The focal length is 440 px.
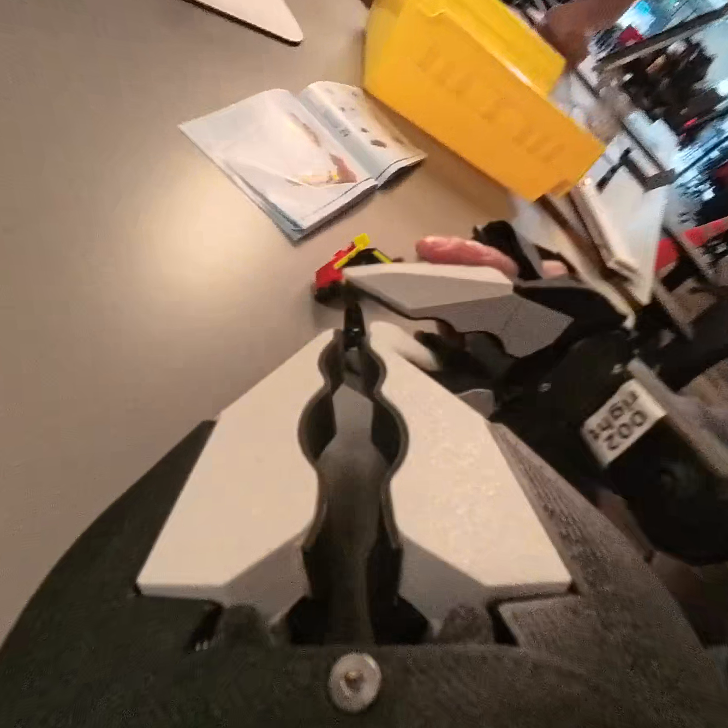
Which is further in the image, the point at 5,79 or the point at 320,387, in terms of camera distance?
the point at 5,79

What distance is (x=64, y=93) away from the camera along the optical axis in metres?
0.248

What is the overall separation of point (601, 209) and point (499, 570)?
0.817 meters

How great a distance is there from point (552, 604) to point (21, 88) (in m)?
0.320

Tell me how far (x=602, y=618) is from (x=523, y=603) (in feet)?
0.034

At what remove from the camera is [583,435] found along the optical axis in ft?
0.776

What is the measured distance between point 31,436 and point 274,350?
0.376 ft

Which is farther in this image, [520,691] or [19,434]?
[19,434]

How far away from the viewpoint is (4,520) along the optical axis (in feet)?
0.461

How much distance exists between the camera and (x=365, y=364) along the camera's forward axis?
12.9cm

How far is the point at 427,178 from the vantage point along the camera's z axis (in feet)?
1.547

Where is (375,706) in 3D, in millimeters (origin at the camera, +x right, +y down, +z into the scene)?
(1, 39, 48)

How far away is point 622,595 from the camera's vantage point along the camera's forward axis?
6.2 centimetres

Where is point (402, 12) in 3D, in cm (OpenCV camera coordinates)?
(3.7, -32.9, 43.2)

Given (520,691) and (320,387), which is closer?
(520,691)

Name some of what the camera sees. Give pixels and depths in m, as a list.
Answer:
- open instruction booklet (300, 154): 0.335 m
- beige table (5, 199): 0.198 m
- yellow plastic bin (470, 80): 0.475 m

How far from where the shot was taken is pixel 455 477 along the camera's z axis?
0.081 m

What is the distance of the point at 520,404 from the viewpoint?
0.714 ft
